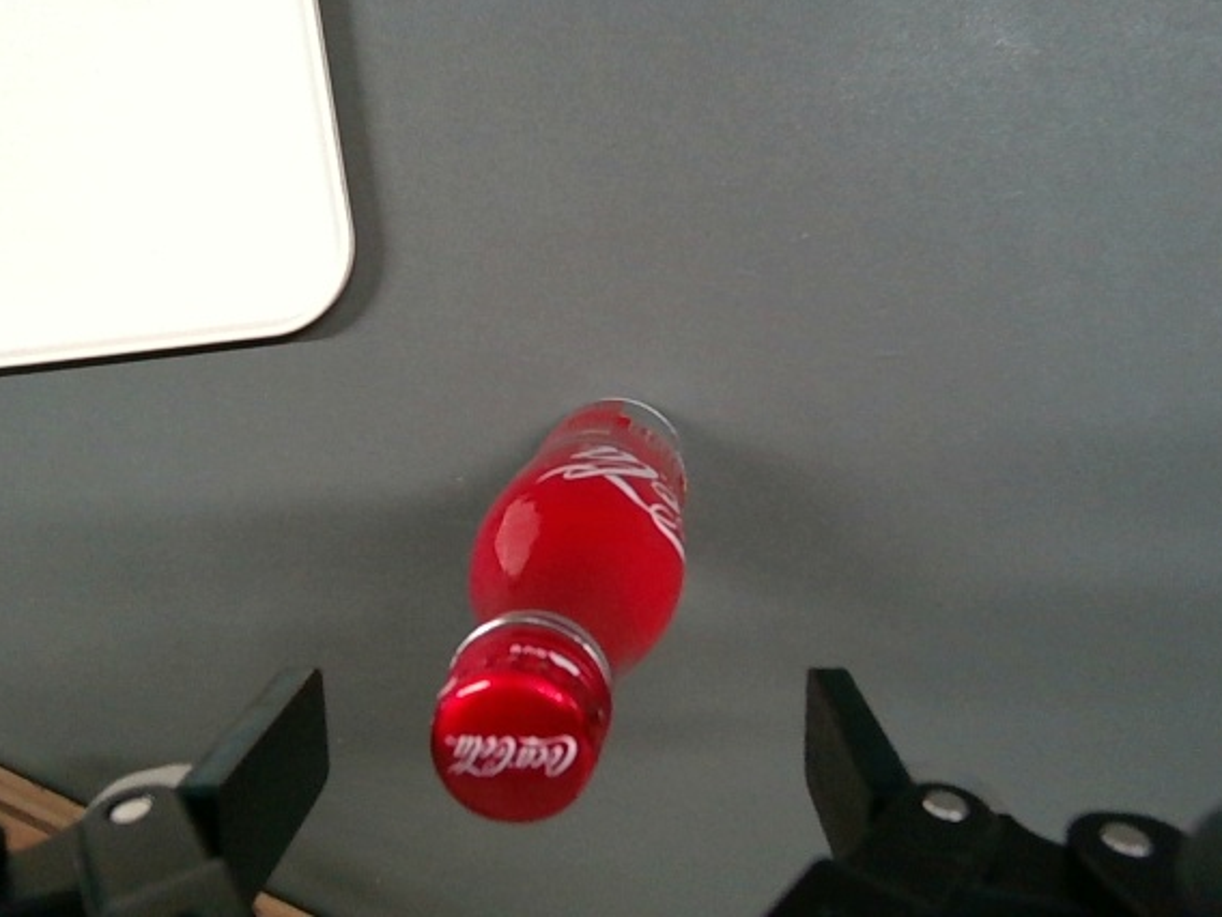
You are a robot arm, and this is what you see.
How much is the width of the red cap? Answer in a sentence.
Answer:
To grasp the red cap, the gripper must open about 2.6 cm.
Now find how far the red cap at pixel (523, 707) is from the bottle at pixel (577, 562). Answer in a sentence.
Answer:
The real-world distance between the bottle at pixel (577, 562) and the red cap at pixel (523, 707) is approximately 4.3 cm.
